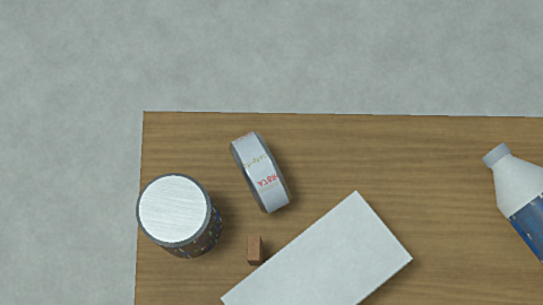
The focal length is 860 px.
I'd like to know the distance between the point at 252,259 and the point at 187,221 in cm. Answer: 8.6 cm
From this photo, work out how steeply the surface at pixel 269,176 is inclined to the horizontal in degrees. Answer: 23°
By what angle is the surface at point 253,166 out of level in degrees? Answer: 1°
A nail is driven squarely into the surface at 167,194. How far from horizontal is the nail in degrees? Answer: 90°
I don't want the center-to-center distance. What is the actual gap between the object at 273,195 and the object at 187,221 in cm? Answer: 4.0 cm
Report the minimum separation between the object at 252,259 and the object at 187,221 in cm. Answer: 3.4 cm
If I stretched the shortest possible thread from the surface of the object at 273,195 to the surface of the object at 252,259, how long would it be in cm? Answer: 2.6 cm
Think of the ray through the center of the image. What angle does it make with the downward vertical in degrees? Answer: 14°
